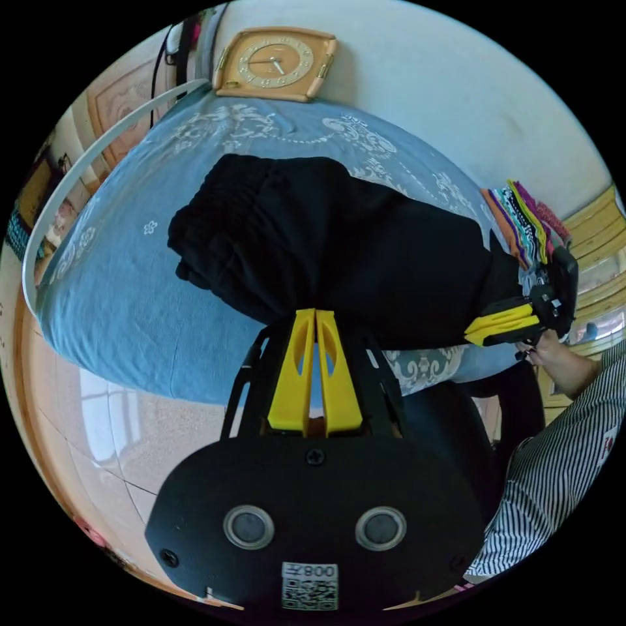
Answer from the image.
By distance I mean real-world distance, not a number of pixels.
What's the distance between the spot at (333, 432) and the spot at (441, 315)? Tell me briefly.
Roughly 27 cm.
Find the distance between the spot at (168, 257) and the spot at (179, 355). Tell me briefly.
Roughly 12 cm.
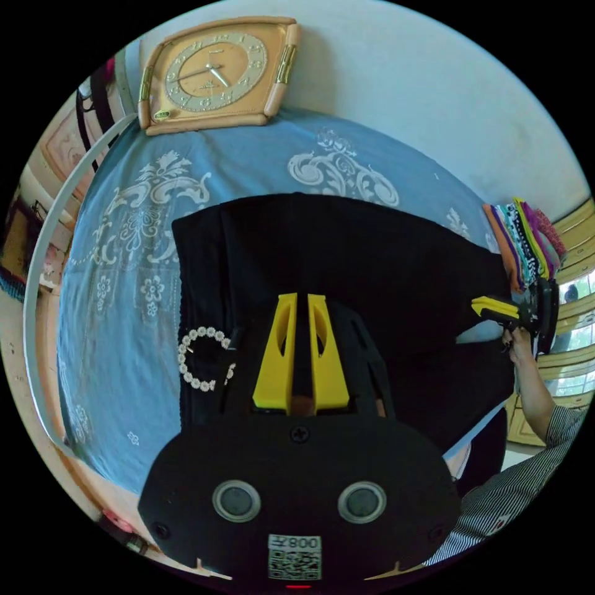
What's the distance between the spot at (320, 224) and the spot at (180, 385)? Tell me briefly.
Roughly 29 cm.
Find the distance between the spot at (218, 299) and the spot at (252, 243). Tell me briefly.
Roughly 8 cm.
